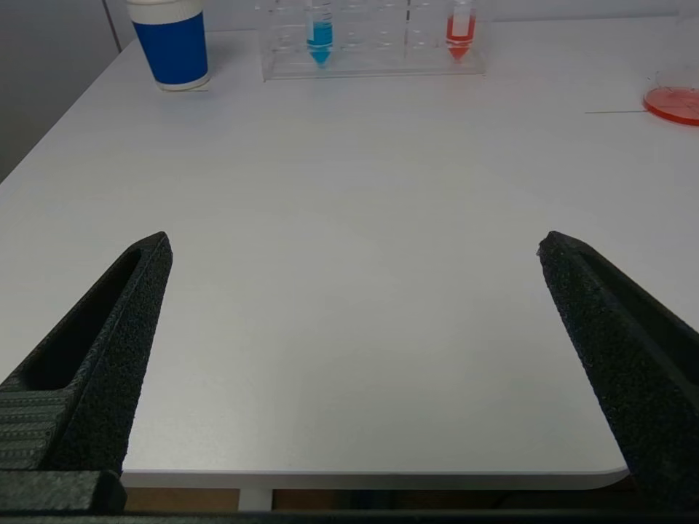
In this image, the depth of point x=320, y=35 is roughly 49 cm.
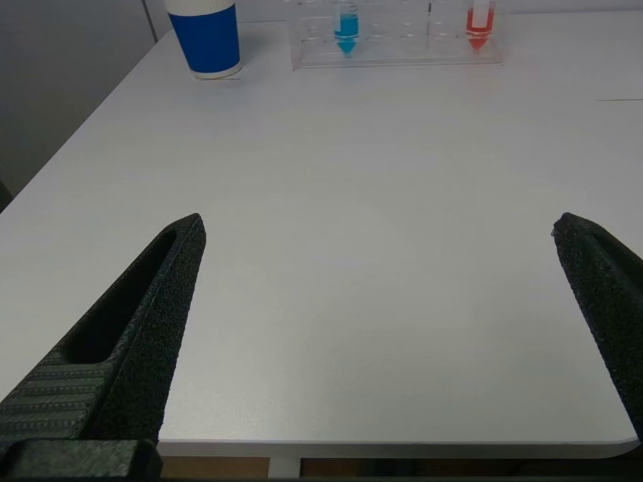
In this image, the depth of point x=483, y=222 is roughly 30 cm.
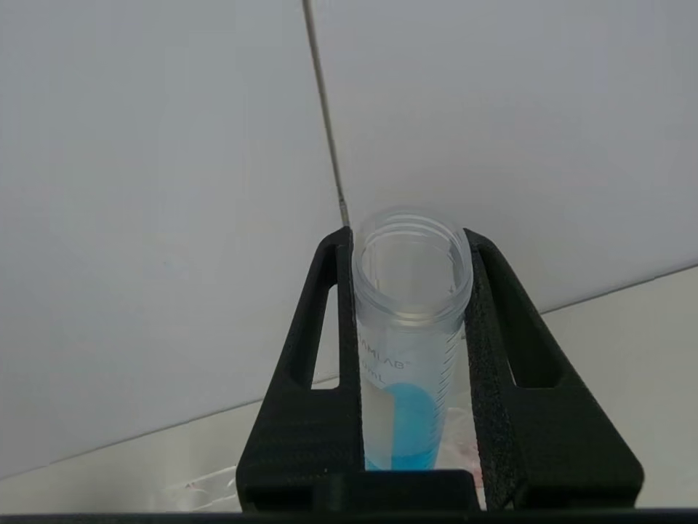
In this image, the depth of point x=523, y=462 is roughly 6 cm.
